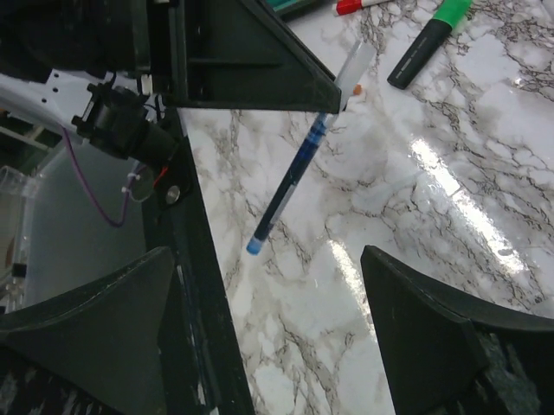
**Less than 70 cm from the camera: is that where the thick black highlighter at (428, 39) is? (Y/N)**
Y.

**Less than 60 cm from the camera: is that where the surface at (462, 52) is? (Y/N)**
Y.

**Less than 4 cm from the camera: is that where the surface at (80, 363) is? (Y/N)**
N.

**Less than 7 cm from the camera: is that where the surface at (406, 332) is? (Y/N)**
N.

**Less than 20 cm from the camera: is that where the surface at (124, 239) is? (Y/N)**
N.

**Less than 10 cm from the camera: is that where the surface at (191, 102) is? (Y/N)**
N.

